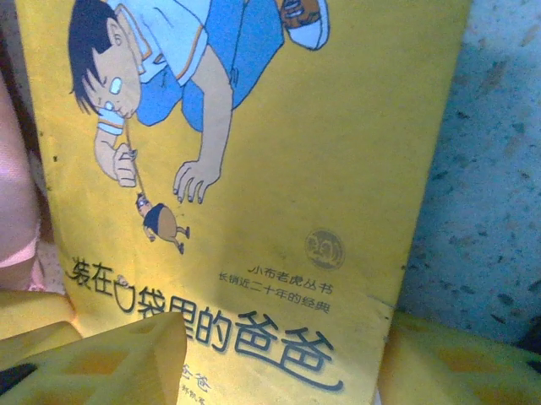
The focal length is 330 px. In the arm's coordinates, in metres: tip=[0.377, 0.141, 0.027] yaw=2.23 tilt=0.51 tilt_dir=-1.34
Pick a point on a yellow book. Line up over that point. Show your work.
Yellow book: pixel (235, 185)
Where the gripper would land: (277, 327)
Error right in the image ≈ -0.013 m
Error up in the image ≈ 0.040 m
Image right, in the arm's axes = (cos(yaw), sin(yaw)) = (cos(2.23), sin(2.23)) = (-0.612, 0.790)
Image up, in the arm's axes = (-sin(yaw), cos(yaw)) = (-0.790, -0.612)
Move = error right × image right + error up × image up = -0.013 × (-0.612, 0.790) + 0.040 × (-0.790, -0.612) = (-0.024, -0.035) m
Goal = tip + move = (0.377, 0.141) + (-0.024, -0.035) = (0.353, 0.106) m
Distance to move = √((-0.024)² + (-0.035)²) = 0.042 m
Already lined up (within 0.02 m)? 0.042 ≥ 0.02, so no
